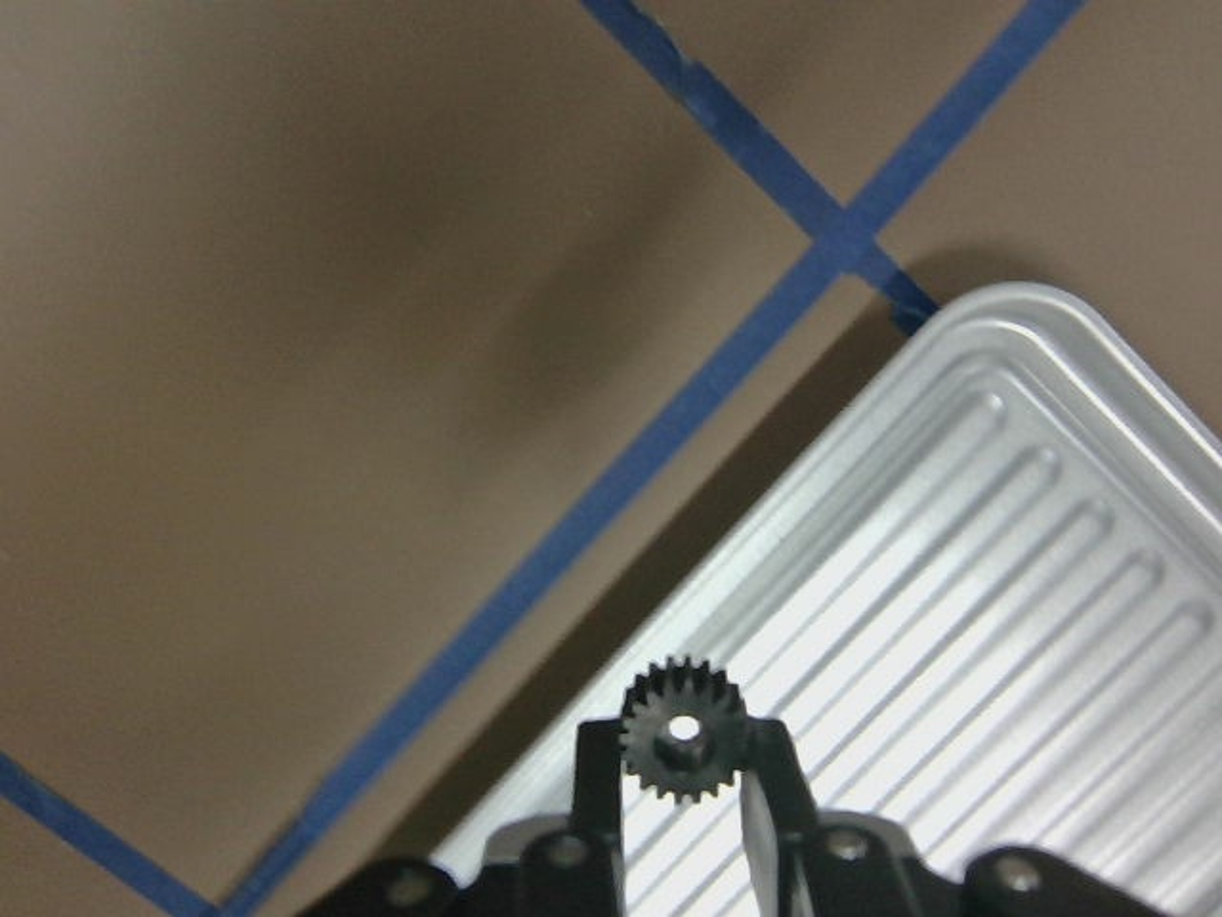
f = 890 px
Query: For a two-finger grasp, how wide is the small dark bearing gear? Give it in millimetres. Tell me briefly.
Result: The small dark bearing gear is roughly 21 mm across.
Query: distance from the ribbed metal tray near x=969, y=597 to the small dark bearing gear near x=684, y=715? Give it in millimetres. Use a full sentence.
Result: The direct distance between the ribbed metal tray near x=969, y=597 and the small dark bearing gear near x=684, y=715 works out to 107 mm.
Query: If you measured from the camera, would the small dark bearing gear or the ribbed metal tray be closer? Use a full sentence.
Result: Checking the small dark bearing gear against the ribbed metal tray, the one with less depth is the small dark bearing gear.
